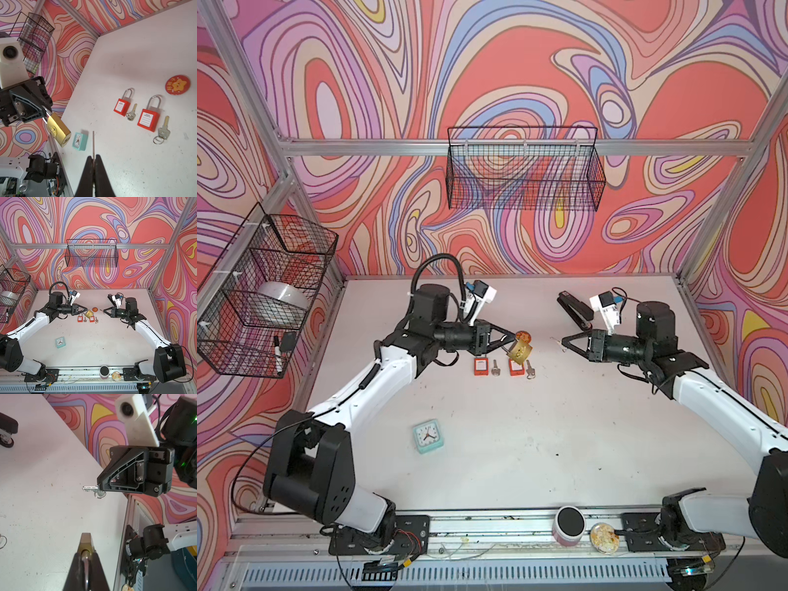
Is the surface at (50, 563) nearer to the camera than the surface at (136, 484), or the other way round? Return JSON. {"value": "surface at (136, 484)"}
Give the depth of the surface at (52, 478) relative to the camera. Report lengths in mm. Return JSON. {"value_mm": 438}
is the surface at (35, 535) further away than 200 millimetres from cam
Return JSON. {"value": true}
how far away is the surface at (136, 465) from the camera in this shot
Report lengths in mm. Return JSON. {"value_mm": 222}
